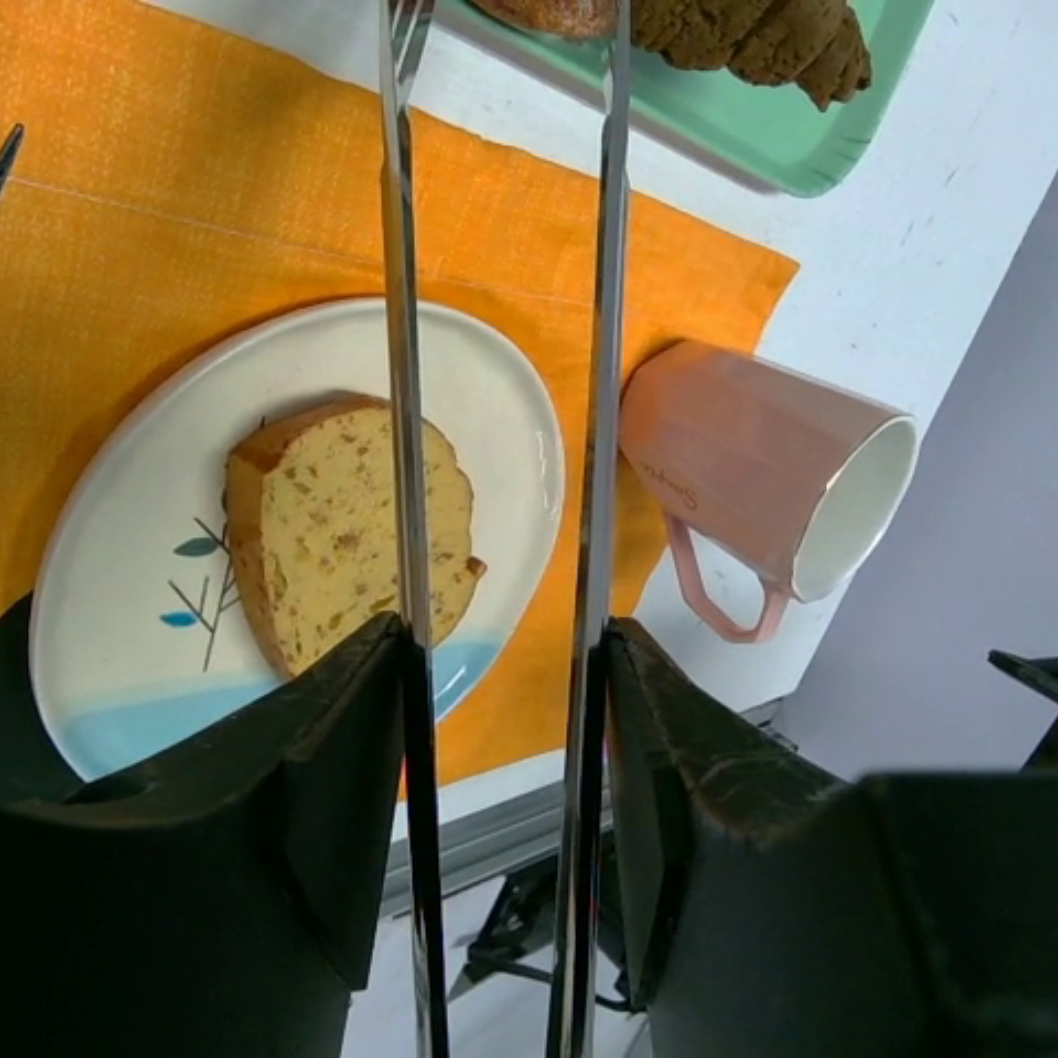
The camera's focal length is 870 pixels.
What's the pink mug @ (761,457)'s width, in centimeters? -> Just about 11.2 cm.
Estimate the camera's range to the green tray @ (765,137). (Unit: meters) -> I'd say 0.366 m.
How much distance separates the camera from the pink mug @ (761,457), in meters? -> Approximately 0.330 m.
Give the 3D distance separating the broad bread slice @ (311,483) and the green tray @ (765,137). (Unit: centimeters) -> roughly 25.1 cm
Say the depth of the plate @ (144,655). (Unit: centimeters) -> Maybe 27.3 cm.
